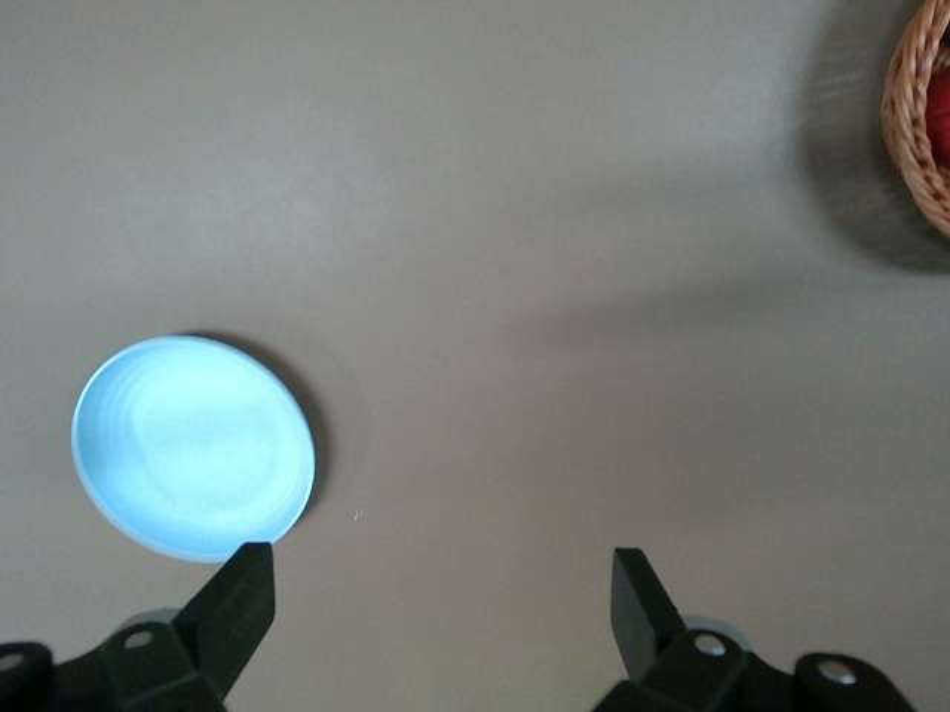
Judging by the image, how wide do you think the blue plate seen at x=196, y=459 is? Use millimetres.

199 millimetres

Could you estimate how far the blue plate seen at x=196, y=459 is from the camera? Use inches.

19.4 inches

